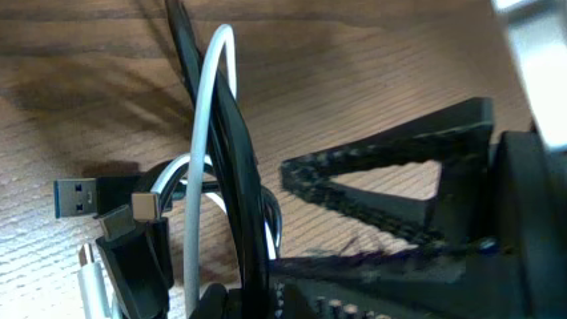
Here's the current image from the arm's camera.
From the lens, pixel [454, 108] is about 159 mm away.
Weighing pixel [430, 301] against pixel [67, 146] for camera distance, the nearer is pixel [430, 301].
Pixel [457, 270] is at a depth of 108 mm.
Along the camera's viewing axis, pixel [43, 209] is 167 mm out.
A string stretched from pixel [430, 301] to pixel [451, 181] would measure 70 mm.
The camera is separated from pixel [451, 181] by 162 mm.
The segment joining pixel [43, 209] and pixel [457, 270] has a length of 150 mm.
